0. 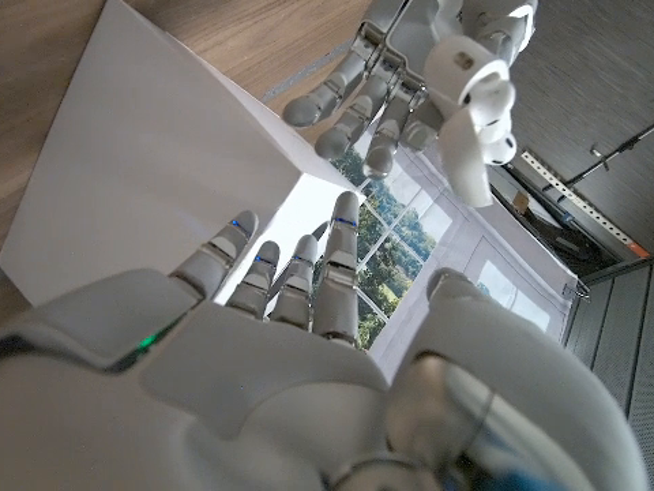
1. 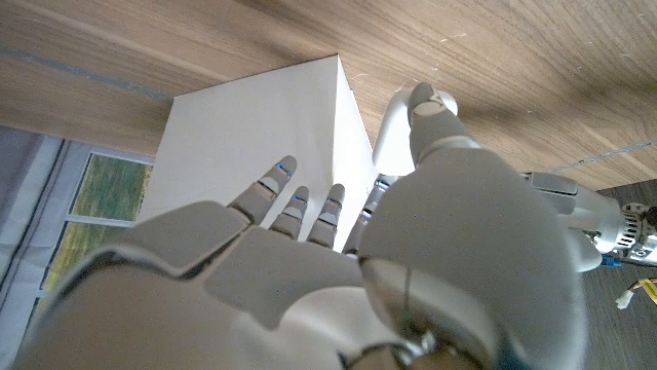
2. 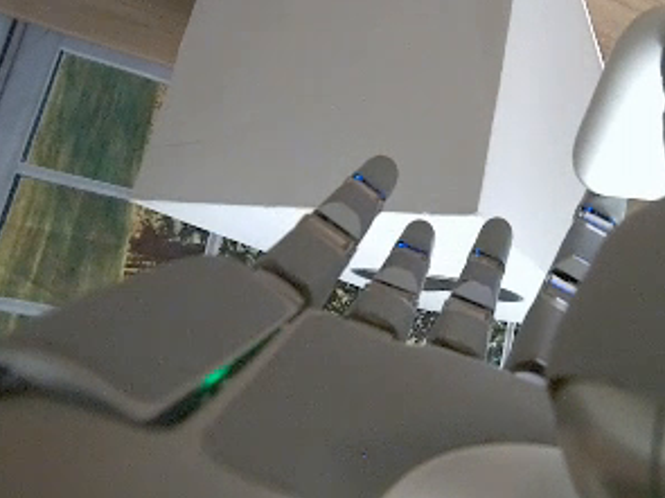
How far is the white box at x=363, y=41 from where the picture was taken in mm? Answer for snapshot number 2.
282mm from the camera.
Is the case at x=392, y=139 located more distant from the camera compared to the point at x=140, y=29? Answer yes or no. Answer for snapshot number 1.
No.
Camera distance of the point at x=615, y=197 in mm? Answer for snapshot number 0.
That's 1014mm.
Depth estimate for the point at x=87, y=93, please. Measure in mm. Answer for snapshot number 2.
Depth: 663mm.
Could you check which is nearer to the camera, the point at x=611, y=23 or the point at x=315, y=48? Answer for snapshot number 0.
That would be the point at x=315, y=48.
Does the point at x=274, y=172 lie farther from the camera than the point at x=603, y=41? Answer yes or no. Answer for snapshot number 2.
No.
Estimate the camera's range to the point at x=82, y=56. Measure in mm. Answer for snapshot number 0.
Close to 234mm.
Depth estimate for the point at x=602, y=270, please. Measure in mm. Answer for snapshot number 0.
I'd estimate 1189mm.
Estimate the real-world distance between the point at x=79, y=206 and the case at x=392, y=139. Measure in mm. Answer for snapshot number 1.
My estimate is 633mm.
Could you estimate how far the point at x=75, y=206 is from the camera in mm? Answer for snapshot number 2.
About 655mm from the camera.
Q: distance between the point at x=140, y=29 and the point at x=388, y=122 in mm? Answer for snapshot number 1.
Roughly 288mm.
